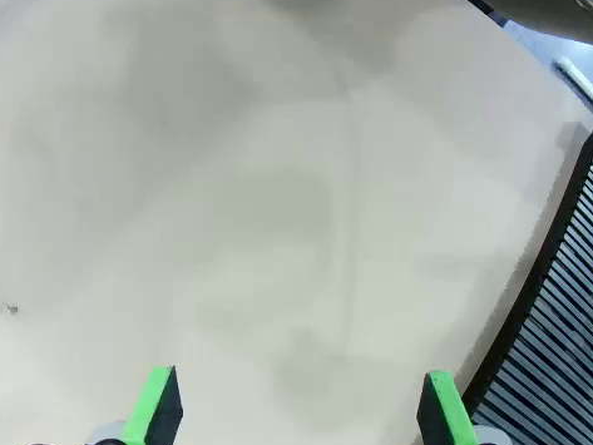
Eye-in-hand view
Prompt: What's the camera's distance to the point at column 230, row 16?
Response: The camera is 30 cm from the point at column 230, row 16.

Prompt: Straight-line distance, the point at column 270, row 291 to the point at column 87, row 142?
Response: Looks like 15 cm.

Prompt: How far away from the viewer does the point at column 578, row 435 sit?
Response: The point at column 578, row 435 sits about 25 cm away.

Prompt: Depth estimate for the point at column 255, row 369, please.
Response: Somewhere near 25 cm.

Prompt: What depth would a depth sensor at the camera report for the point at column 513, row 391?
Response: It's roughly 25 cm from the lens.

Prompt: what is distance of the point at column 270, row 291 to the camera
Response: That's 26 cm.

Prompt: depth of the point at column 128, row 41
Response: About 28 cm.

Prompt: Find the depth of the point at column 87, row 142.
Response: The point at column 87, row 142 sits about 27 cm away.

